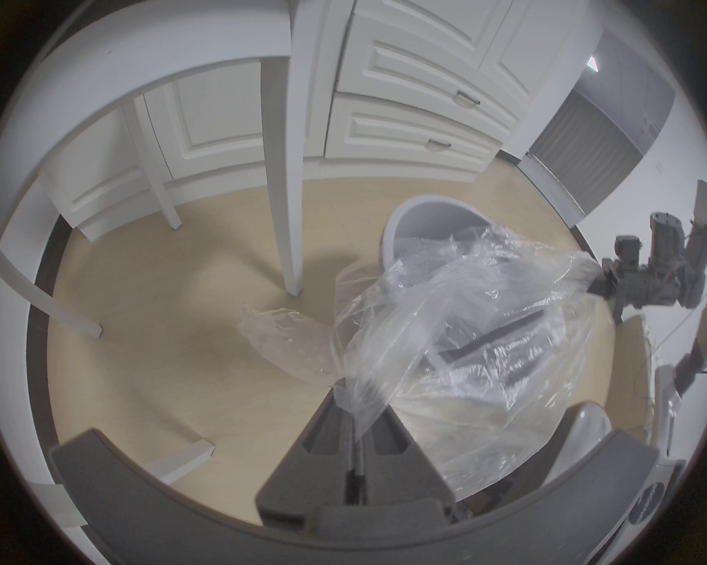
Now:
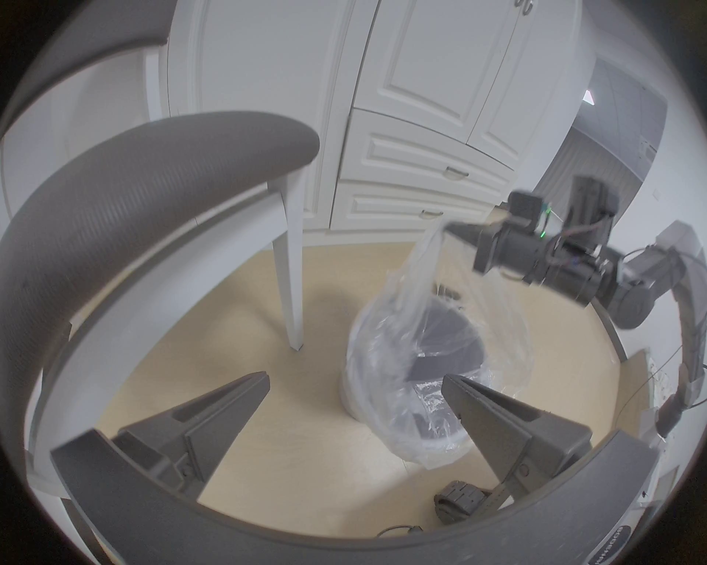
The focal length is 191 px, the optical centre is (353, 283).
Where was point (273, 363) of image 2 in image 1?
[269, 314]
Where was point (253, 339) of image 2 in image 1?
[241, 288]
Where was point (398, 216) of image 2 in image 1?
[403, 144]
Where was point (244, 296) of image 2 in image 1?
[226, 240]
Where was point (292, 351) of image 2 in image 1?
[289, 298]
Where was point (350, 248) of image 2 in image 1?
[348, 181]
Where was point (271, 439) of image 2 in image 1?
[276, 409]
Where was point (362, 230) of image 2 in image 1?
[361, 159]
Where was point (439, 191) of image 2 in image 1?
[448, 118]
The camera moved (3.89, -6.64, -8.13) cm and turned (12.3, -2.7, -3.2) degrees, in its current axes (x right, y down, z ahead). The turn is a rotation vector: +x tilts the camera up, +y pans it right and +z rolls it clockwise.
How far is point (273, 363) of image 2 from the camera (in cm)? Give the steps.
Match in image 1: (269, 314)
Lens distortion: too large to triangulate
Depth ~ 40.6 cm
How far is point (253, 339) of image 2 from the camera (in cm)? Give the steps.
Match in image 1: (241, 288)
Lens distortion: too large to triangulate
Depth ~ 42.8 cm
